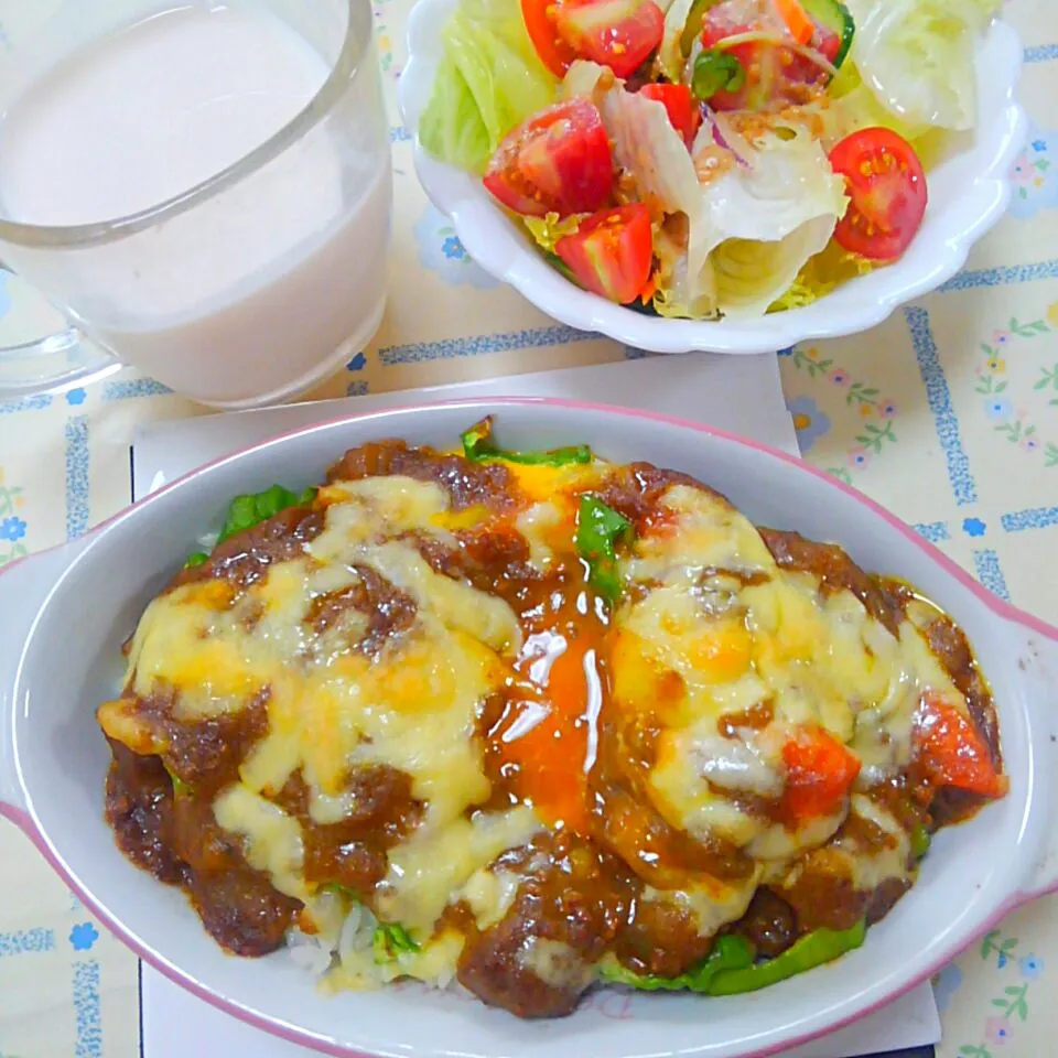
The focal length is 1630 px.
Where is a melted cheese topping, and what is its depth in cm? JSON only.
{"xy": [476, 654], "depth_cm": 30.6}
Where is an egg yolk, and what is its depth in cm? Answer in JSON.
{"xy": [558, 712], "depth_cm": 30.7}
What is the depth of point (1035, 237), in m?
0.392
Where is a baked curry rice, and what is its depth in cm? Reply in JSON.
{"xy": [541, 731], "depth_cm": 30.6}
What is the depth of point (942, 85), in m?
0.364
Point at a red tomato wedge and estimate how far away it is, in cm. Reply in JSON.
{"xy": [880, 193], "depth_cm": 35.6}
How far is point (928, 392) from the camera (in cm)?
37.9
